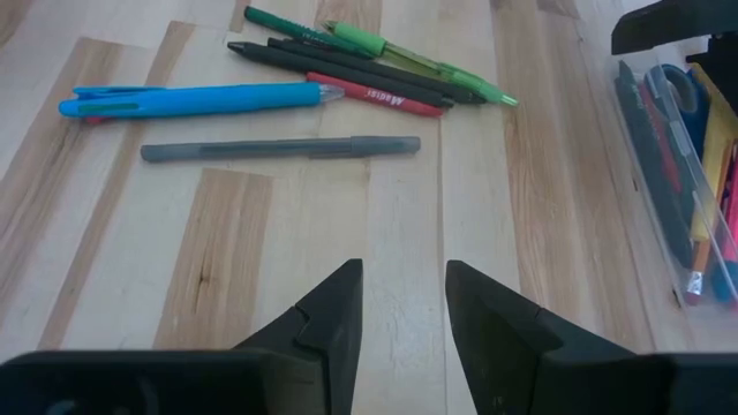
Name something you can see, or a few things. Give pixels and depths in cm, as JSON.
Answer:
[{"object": "grey pen", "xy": [279, 148], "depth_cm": 21.1}]

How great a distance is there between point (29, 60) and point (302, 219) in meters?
0.18

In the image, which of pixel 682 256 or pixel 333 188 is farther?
pixel 682 256

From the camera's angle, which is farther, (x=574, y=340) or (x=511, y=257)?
(x=511, y=257)

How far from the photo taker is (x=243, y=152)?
0.675 ft

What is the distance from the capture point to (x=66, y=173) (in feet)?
0.60

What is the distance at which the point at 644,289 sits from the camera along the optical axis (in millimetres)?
219

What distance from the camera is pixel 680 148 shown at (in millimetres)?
220

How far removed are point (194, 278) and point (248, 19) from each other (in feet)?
0.56

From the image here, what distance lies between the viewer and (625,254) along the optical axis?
226 mm

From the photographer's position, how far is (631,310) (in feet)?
0.69

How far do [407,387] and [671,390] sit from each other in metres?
0.15

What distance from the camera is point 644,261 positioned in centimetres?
22.7

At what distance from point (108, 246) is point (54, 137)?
0.07 metres

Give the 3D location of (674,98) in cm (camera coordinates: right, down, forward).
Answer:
(22.6, -8.2, 27.7)

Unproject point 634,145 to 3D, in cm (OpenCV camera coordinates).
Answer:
(18.7, -4.4, 26.3)

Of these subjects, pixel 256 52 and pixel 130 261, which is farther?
pixel 256 52

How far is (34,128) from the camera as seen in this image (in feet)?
0.62
